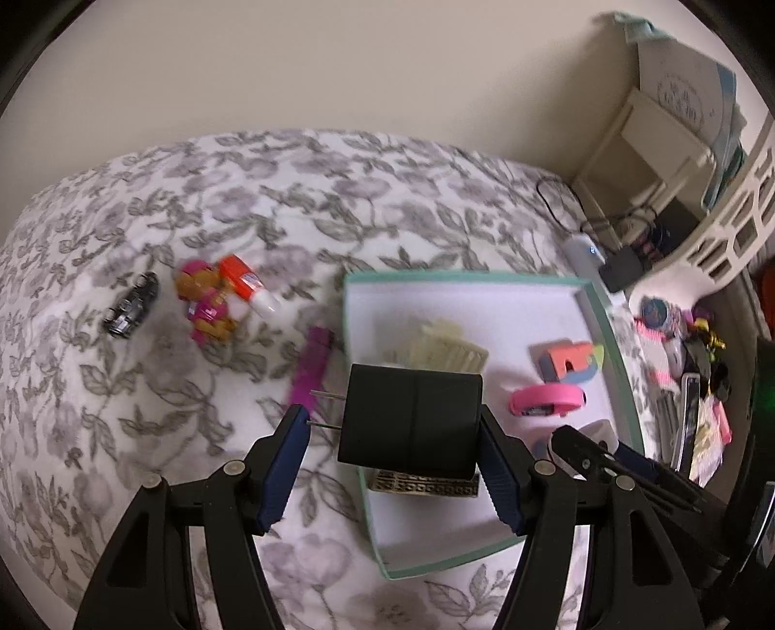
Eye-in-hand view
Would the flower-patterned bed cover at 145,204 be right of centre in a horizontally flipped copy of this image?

Yes

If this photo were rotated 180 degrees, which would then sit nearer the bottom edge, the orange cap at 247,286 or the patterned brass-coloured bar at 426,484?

The orange cap

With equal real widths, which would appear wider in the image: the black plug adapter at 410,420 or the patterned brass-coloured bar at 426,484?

The black plug adapter

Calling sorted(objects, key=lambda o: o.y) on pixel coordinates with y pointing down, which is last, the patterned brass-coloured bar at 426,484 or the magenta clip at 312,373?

The patterned brass-coloured bar

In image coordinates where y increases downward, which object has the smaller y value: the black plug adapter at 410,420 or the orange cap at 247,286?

The orange cap

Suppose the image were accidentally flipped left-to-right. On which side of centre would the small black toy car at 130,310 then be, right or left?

Right

